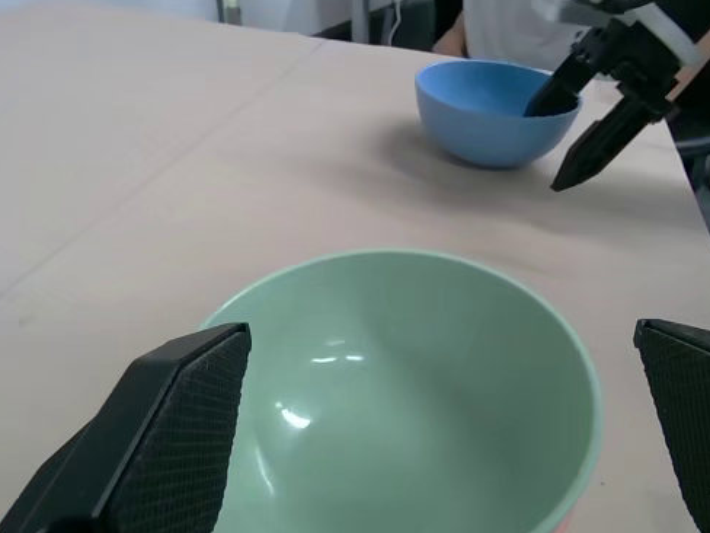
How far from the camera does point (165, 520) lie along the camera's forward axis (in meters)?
0.067

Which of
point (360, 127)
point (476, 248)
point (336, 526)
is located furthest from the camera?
point (360, 127)

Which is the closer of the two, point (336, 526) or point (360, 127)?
point (336, 526)

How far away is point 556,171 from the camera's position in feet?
1.466

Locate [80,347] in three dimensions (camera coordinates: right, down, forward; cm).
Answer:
(-13.5, 4.0, 29.0)

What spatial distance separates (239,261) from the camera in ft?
1.130

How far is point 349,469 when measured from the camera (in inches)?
8.69

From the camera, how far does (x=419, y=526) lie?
0.200m

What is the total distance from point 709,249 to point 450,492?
0.864 ft

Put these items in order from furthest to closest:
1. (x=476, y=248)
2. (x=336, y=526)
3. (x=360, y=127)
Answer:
(x=360, y=127), (x=476, y=248), (x=336, y=526)

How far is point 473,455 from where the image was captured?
22.0 centimetres

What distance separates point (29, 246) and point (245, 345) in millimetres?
324

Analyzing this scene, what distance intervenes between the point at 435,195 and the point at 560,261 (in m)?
0.103

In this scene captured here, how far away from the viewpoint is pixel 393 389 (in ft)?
0.807

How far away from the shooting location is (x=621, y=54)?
0.359 m

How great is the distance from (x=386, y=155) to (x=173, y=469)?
1.337 feet

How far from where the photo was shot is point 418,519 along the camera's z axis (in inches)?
7.95

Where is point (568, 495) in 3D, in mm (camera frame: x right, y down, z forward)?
(60, 64, 154)

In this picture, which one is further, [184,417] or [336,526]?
[336,526]

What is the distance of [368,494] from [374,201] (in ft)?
0.754

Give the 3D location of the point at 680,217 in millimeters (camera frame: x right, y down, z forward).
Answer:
(226, -34, 385)

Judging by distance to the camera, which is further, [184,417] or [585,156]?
[585,156]

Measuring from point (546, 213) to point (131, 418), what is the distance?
0.363 metres
